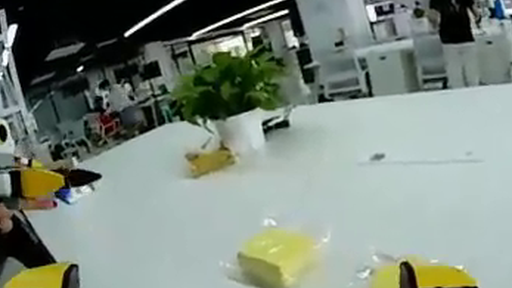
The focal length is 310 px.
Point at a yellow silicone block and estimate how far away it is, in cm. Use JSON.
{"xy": [273, 257], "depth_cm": 38.0}
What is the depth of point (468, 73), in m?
2.31
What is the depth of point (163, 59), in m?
5.78
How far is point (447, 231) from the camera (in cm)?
35.0
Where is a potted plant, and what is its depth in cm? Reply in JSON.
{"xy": [225, 92], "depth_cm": 86.7}
